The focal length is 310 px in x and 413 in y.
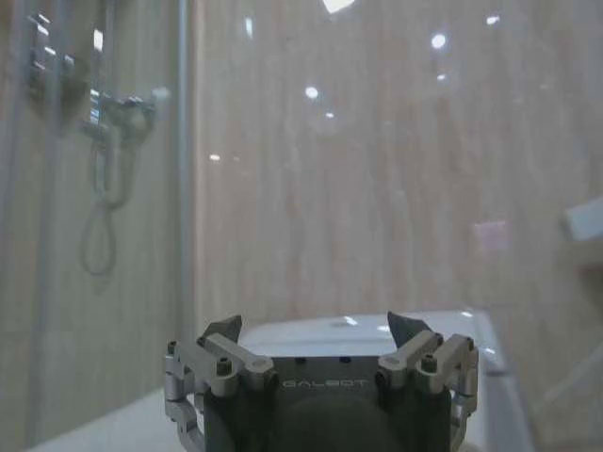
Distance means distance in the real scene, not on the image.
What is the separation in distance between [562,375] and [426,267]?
0.795 ft

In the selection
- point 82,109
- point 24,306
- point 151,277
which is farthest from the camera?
point 151,277

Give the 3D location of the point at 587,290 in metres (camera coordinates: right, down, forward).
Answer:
(0.458, 0.068, 0.493)

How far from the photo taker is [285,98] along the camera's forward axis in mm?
842

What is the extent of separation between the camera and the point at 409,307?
0.61 metres

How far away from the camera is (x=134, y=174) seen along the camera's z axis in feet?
2.85

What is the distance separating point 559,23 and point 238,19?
32.67 inches

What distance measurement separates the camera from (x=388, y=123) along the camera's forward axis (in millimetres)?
699

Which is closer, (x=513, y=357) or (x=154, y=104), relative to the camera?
(x=513, y=357)

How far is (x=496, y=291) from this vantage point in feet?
1.80

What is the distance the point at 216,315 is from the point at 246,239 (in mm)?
177

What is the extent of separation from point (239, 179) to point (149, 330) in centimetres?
42.3

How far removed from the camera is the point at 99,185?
771mm

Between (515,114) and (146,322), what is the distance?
0.99 meters

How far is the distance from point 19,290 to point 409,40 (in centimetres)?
93.9

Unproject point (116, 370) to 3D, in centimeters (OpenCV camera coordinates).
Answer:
(-51.4, 27.4, 80.3)

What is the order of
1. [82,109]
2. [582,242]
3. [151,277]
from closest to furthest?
1. [582,242]
2. [82,109]
3. [151,277]

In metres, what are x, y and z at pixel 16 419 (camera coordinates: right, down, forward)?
(-0.596, 0.283, 0.611)

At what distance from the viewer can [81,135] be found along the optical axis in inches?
28.93

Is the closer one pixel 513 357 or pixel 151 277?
pixel 513 357

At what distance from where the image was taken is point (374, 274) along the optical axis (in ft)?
2.14

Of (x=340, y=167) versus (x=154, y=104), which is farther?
(x=154, y=104)

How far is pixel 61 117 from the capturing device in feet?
2.27
